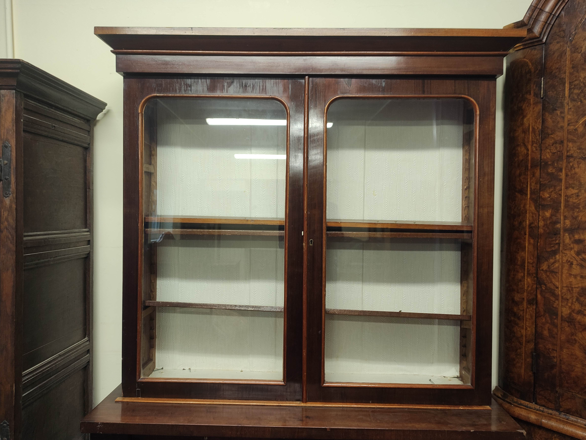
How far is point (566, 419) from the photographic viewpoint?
0.92 meters

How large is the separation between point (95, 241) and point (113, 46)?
2.09ft

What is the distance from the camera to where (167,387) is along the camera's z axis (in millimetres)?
920

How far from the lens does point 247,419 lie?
85 cm

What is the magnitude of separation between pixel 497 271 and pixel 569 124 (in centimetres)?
48

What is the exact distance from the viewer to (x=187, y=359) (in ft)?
3.30

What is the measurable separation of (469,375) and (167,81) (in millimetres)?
1091

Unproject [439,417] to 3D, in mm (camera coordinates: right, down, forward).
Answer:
(360, 486, 866)

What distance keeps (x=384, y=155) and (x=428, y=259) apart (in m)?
0.31

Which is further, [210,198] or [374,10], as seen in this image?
[374,10]

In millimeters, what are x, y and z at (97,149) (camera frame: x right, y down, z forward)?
(-662, -238, 1189)

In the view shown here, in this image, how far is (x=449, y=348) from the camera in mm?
970

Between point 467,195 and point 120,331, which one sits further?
point 120,331

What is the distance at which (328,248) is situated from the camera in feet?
3.04

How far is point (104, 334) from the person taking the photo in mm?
1206

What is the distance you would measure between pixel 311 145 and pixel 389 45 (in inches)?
12.1

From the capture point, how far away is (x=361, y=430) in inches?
32.4

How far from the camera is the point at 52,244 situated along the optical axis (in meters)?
0.98

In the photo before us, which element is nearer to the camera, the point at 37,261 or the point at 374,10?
the point at 37,261

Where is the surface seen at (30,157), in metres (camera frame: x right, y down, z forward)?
(-0.68, -0.16, 0.91)

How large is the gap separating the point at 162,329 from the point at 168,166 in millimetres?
459
